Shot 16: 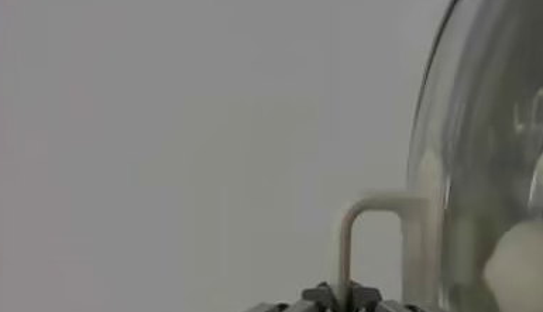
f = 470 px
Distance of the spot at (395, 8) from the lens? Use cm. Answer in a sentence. The distance from the camera to the spot at (395, 8) is 51.3 cm.
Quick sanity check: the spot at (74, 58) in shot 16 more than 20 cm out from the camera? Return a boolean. true
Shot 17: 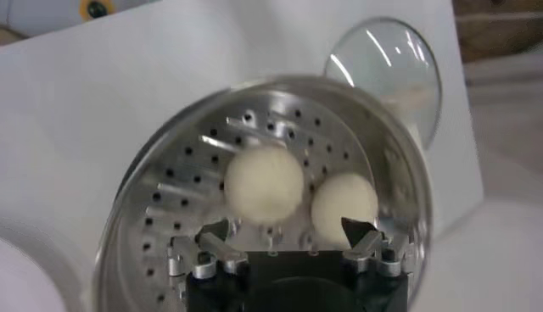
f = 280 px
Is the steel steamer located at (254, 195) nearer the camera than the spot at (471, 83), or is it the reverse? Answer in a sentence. Of the steel steamer located at (254, 195) and the spot at (471, 83), the lower depth value goes to the steel steamer located at (254, 195).
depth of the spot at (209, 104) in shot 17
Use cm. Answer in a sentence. The spot at (209, 104) in shot 17 has a depth from the camera of 18.8 cm.
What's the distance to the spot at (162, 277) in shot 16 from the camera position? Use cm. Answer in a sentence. In camera coordinates, the spot at (162, 277) in shot 16 has a depth of 51.7 cm.
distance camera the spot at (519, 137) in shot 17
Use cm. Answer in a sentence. The spot at (519, 137) in shot 17 sits 88.2 cm from the camera.
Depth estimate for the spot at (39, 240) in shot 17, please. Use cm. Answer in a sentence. The scene depth at the spot at (39, 240) in shot 17 is 33.7 cm.
